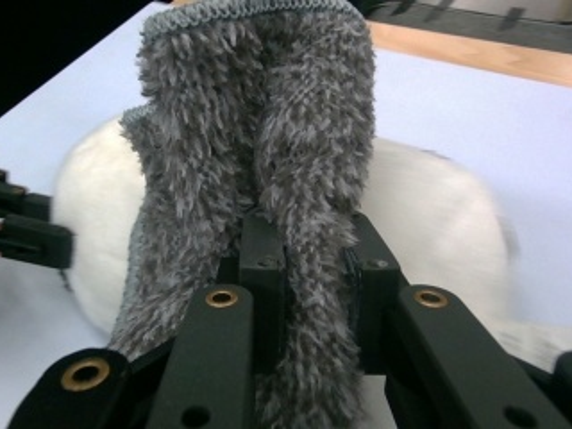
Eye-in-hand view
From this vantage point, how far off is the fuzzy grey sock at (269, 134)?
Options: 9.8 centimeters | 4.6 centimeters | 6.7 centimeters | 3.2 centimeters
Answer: 9.8 centimeters
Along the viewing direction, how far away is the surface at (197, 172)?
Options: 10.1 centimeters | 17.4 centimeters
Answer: 10.1 centimeters
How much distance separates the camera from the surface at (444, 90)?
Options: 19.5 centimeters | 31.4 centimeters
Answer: 31.4 centimeters
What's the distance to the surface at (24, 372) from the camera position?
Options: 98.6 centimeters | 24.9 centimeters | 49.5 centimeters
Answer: 24.9 centimeters
